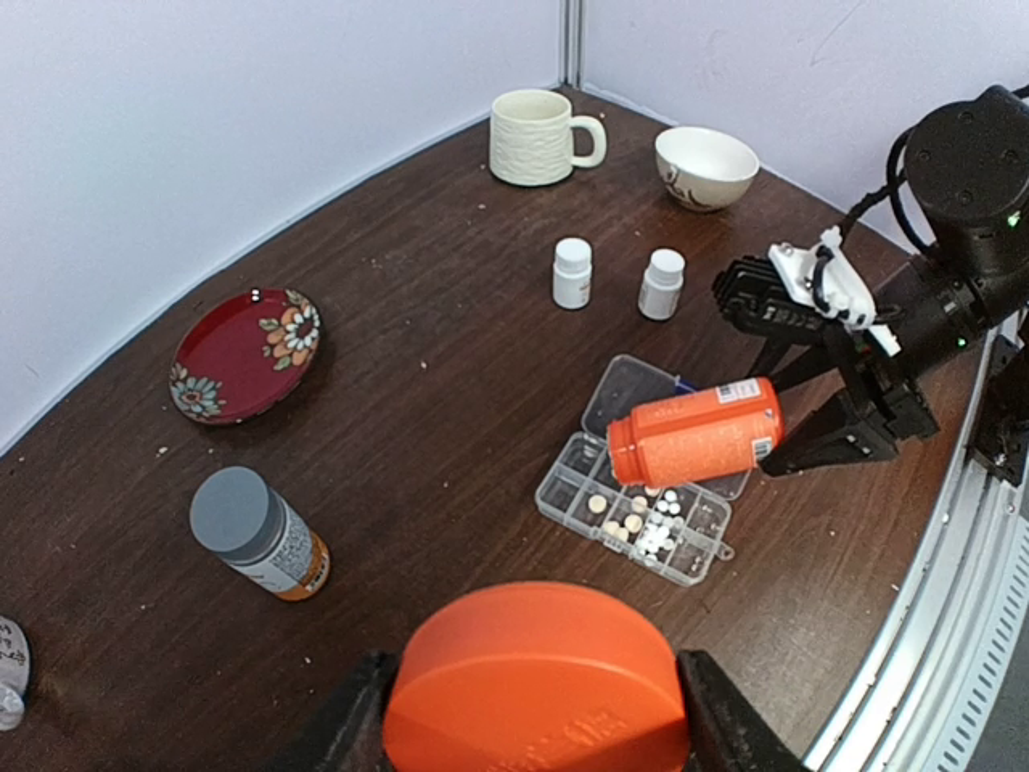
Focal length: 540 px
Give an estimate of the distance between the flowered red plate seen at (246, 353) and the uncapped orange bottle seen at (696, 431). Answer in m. 0.395 metres or so.
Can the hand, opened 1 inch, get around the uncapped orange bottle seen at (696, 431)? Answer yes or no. no
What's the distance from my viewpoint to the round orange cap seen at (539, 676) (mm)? Depth: 70 millimetres.
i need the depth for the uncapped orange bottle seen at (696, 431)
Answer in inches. The camera is 11.6 inches from the uncapped orange bottle seen at (696, 431).
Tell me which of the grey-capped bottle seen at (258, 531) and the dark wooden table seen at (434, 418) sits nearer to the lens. The grey-capped bottle is nearer.
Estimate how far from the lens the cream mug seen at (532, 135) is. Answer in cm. Roughly 53.8 centimetres.
